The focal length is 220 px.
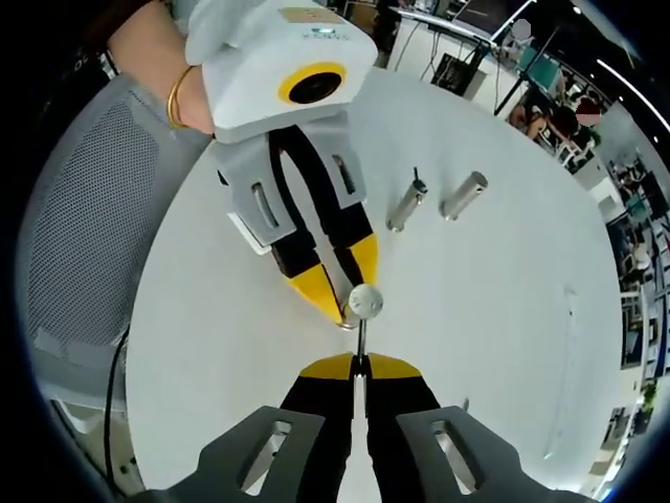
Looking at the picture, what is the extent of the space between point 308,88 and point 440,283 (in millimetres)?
190

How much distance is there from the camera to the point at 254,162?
0.10 metres

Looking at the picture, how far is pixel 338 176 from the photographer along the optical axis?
4.97 inches

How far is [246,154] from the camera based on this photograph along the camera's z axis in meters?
0.10

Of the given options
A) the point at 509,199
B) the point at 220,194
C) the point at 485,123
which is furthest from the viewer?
the point at 485,123

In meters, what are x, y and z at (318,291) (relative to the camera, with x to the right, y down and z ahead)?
(-0.017, 0.021, 0.126)

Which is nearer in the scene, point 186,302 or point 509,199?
point 186,302

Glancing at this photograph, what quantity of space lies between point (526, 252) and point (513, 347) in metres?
0.13

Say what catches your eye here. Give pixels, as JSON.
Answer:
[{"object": "thin cotter pin", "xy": [361, 346]}]

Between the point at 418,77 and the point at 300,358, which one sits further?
the point at 418,77

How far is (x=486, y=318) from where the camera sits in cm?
19.3

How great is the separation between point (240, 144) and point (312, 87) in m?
0.05

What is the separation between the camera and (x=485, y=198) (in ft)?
0.83

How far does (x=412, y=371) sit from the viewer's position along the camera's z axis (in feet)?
0.27

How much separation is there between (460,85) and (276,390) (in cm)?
95.8

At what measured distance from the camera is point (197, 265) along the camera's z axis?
16.8 cm

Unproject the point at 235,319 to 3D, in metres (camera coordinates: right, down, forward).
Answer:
(-0.092, 0.052, 0.159)

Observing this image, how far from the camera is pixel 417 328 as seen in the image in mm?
180
